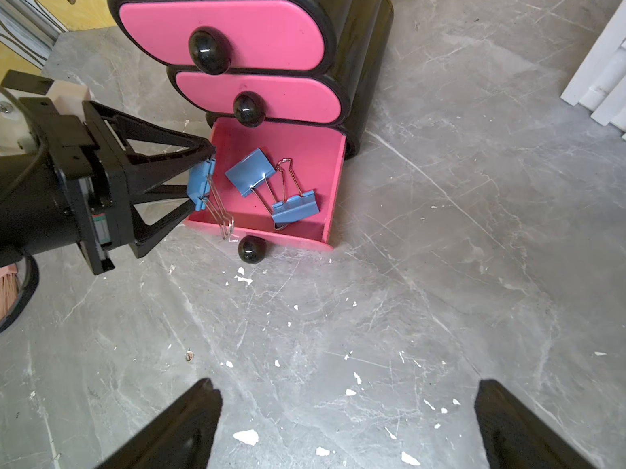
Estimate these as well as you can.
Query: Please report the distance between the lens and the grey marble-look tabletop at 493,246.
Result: about 26 cm
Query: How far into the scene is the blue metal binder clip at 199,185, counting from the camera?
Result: about 26 cm
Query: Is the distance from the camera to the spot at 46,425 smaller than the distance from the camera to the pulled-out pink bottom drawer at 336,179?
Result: no
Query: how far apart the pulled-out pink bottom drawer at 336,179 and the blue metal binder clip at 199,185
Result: about 13 cm
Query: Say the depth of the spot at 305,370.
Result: about 28 cm
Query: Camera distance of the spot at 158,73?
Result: about 50 cm
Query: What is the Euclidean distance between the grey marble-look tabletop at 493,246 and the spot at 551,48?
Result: about 26 cm
